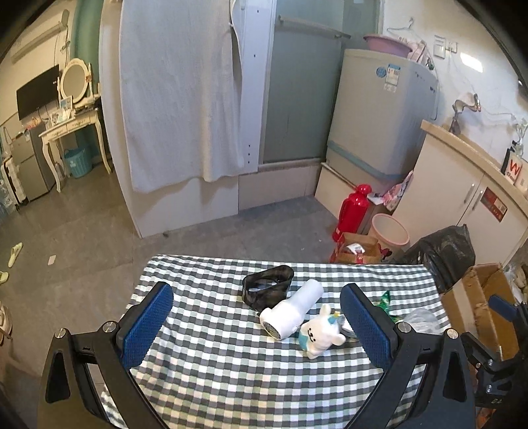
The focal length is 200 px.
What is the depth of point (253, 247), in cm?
106.1
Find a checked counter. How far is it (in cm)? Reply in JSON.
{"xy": [211, 370], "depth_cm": 20.5}
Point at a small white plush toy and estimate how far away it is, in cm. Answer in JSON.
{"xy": [318, 335], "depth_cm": 20.7}
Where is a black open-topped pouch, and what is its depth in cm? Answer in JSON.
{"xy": [268, 289], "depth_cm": 26.5}
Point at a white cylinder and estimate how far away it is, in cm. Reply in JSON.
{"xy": [292, 309], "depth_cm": 24.3}
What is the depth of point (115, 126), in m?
0.602
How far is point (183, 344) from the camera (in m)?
0.227
